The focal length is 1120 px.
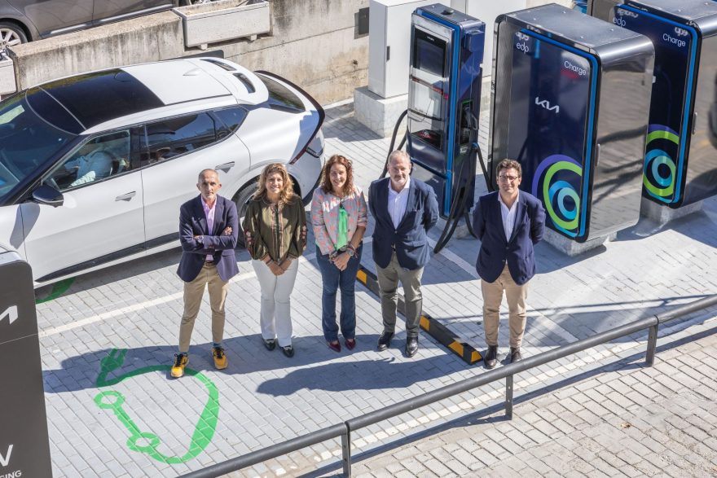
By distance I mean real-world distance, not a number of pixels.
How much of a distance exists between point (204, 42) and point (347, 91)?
212cm

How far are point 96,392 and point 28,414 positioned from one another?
11.2 feet

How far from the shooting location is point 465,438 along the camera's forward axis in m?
8.29

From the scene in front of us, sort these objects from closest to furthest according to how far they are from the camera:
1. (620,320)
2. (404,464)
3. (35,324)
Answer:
(35,324), (404,464), (620,320)

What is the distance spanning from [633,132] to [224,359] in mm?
4352

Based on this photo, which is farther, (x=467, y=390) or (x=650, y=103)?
(x=650, y=103)

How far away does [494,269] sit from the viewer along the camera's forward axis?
28.7ft

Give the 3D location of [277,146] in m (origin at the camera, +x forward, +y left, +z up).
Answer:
(10.56, 0.77, 0.87)

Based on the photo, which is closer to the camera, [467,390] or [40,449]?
[40,449]

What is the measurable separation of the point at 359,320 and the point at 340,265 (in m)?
1.04

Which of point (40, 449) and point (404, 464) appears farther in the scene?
point (404, 464)

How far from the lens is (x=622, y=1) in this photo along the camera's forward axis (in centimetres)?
1109

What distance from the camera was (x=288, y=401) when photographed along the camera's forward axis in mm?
8703

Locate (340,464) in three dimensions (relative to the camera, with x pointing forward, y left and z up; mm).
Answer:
(8008, 131, -1618)

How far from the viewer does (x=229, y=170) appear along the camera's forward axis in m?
10.4

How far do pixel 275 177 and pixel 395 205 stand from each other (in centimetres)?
98

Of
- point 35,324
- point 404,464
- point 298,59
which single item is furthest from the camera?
point 298,59

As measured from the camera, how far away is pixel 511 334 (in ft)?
29.8

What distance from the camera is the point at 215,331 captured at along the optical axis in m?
9.01

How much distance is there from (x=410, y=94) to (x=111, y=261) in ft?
11.1

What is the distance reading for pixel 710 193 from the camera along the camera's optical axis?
11.5m

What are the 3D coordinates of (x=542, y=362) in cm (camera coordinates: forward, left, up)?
(830, -137, -92)

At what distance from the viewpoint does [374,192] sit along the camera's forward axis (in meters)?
8.79
